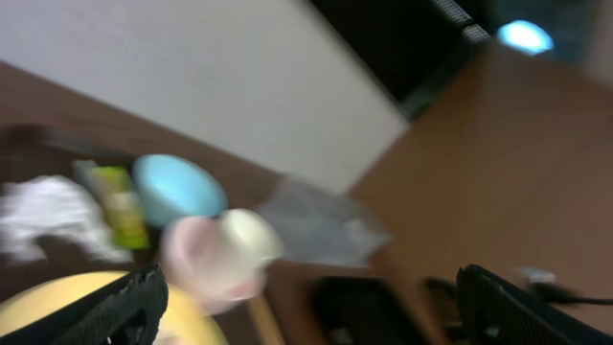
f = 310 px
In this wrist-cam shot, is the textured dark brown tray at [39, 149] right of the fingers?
no

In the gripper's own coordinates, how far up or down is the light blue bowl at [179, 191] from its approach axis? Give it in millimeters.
down: 153 millimeters

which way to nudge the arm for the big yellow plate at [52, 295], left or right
left

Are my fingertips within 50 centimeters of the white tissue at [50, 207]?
yes

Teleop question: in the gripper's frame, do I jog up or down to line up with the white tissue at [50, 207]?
down

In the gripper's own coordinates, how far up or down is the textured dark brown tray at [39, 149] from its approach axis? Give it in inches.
down: 2.3 inches

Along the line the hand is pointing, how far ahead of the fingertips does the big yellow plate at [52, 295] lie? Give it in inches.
roughly 3.8 inches

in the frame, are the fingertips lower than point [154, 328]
no

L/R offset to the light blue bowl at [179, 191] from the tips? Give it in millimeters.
left: 191 millimeters

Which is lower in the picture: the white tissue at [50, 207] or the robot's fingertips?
the robot's fingertips

